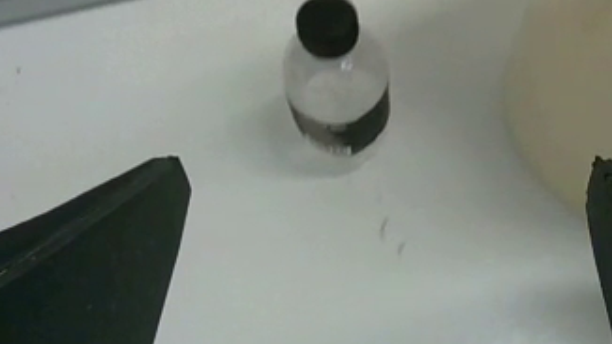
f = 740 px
Input: By how much should the gripper move forward to bring its tips level with the black cap near column 327, row 21?
[A] 303 millimetres
[B] 506 millimetres
[C] 109 millimetres
[D] 181 millimetres
Output: [D] 181 millimetres
Input: Figure out whether the black cap near column 327, row 21 lies left or right of the hand.
[A] right
[B] left
Output: [B] left
Input: What is the distance between the camera and the black-capped bottle near column 336, row 68?
[A] 388 millimetres
[B] 181 millimetres
Output: [A] 388 millimetres
Input: The black-capped bottle near column 336, row 68 is on the left or the right of the end effector?
[A] right
[B] left
Output: [B] left
